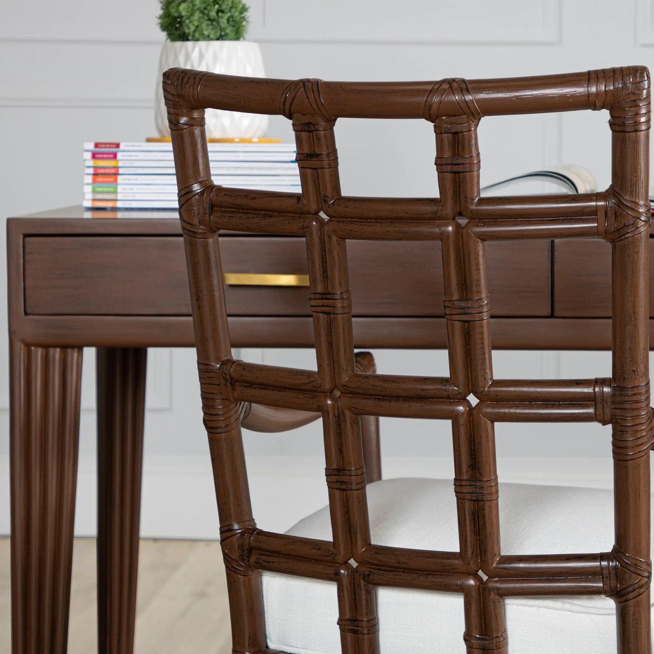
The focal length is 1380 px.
### Depth estimate for the surface at x=519, y=409, please. Report lengths in meters. Number only.
1.22

### Say which is more distant from the camera: the brass hardware seen at x=265, y=279 or the white ceramic planter seen at x=221, y=64.
white ceramic planter

### Using depth, how far is the white ceramic planter seen at x=221, y=64 from the brass hardware seen at x=265, y=279 (meters)? Number only.
0.39

### I need to know which of the surface at x=473, y=461 and the stack of magazine seen at x=157, y=172 is farther from the camera.
stack of magazine seen at x=157, y=172

### Estimate the distance that separates the stack of magazine seen at x=157, y=172 and the desk drawer seen at x=165, y=275. Report lengths in meters. Number only.
0.20

